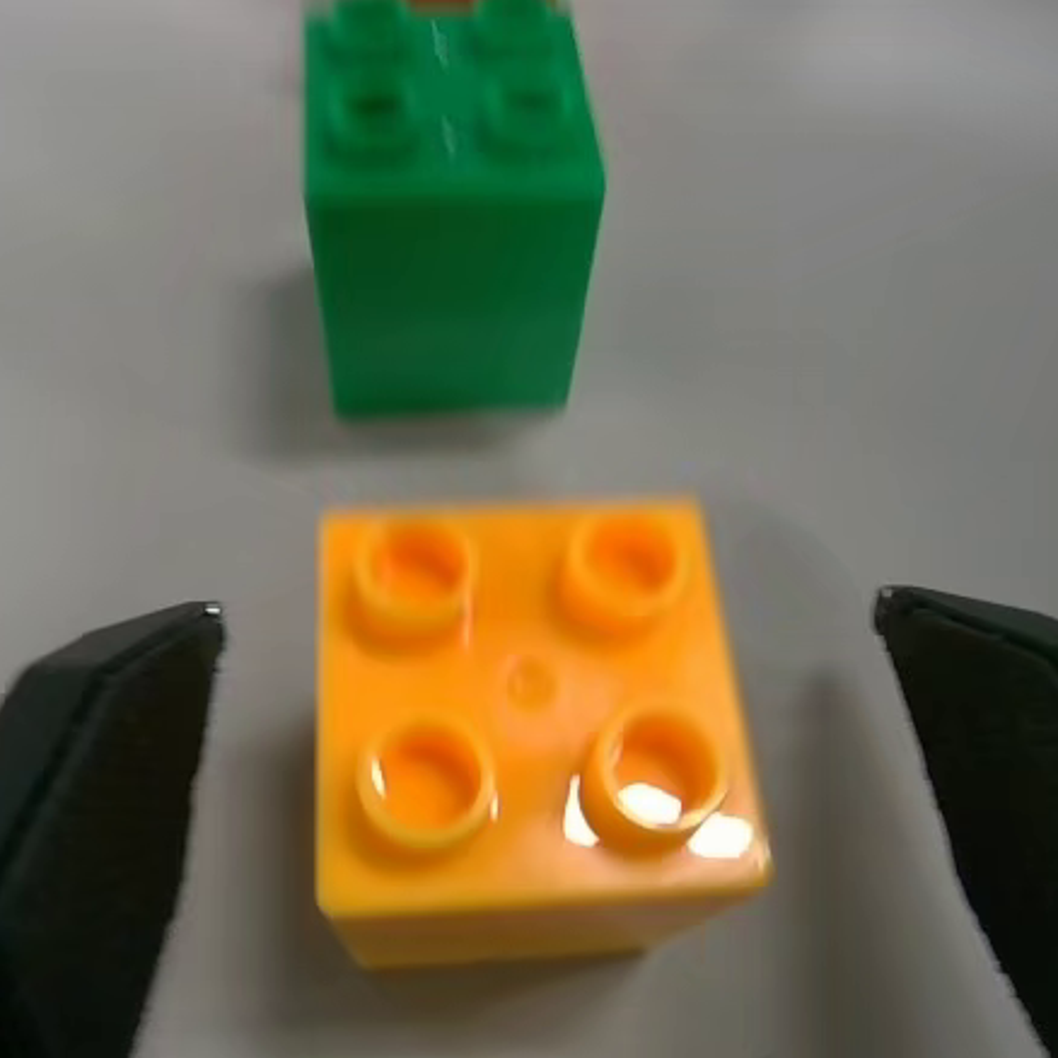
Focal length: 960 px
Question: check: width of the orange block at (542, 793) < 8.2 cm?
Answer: Yep.

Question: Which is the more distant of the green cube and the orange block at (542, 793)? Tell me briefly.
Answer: The green cube, I'd say.

